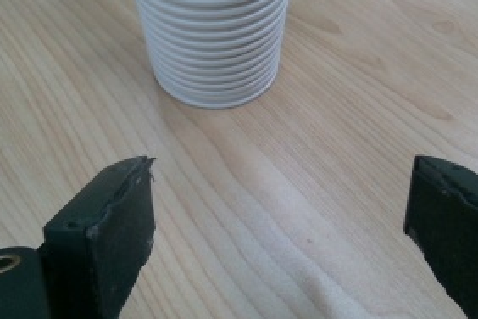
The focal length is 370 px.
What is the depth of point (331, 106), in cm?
19.9
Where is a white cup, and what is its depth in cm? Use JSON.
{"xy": [212, 0], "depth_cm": 14.0}
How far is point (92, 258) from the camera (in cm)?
6.6
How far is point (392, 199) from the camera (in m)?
0.173
